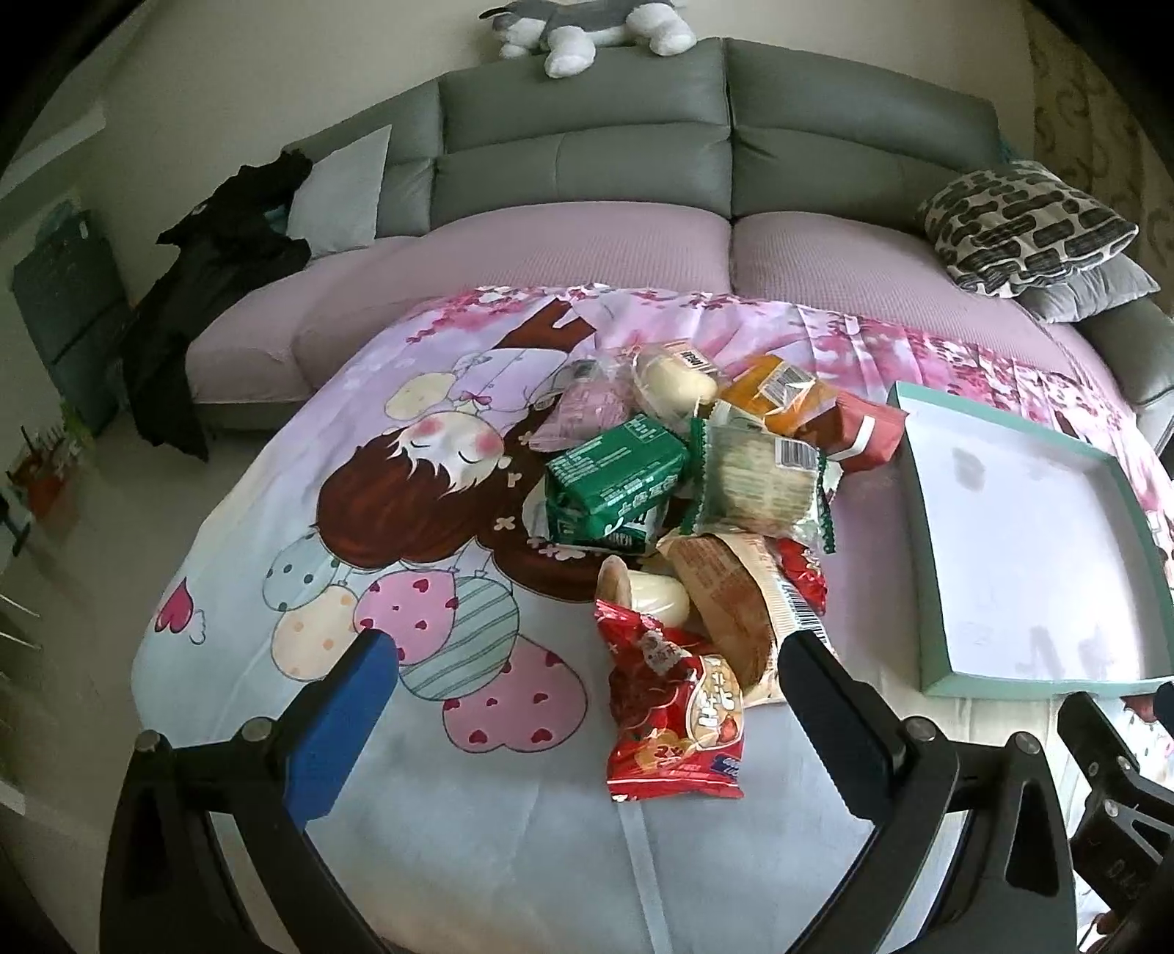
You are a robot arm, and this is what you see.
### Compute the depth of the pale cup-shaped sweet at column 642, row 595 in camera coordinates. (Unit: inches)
About 7.6 in from the camera.

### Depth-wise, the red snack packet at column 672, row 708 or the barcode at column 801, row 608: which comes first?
That's the red snack packet.

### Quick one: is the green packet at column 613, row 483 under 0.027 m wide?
no

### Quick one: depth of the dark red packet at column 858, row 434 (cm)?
The dark red packet at column 858, row 434 sits about 20.3 cm away.

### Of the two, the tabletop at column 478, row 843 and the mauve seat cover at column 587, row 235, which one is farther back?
That's the mauve seat cover.

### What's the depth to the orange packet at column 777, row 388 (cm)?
Roughly 26.0 cm.

